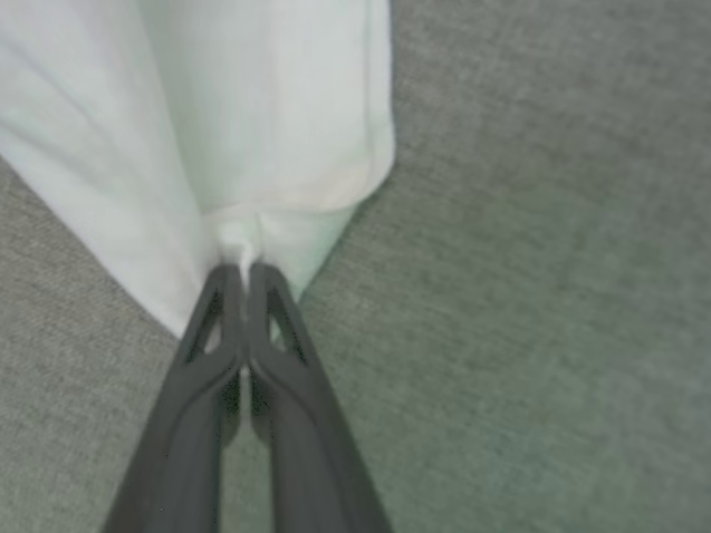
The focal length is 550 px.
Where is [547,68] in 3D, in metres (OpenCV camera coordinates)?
(0.034, -0.036, 0.105)

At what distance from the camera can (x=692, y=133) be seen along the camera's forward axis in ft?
0.36

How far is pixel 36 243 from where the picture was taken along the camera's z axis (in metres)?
0.10

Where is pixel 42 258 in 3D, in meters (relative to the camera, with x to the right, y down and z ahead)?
(-0.062, -0.002, 0.098)

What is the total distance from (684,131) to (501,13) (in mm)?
39

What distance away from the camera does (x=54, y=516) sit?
0.11 meters

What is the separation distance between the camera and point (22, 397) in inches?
3.97

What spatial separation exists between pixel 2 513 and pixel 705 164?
155 millimetres

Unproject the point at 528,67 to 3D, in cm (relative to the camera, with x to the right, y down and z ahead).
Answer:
(3.1, -3.6, 10.5)

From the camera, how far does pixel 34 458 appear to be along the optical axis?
10.3 centimetres

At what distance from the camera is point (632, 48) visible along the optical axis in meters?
0.11

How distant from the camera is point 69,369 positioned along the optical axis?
0.10 m

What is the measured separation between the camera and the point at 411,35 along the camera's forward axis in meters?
0.11

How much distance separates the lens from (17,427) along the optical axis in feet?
0.33
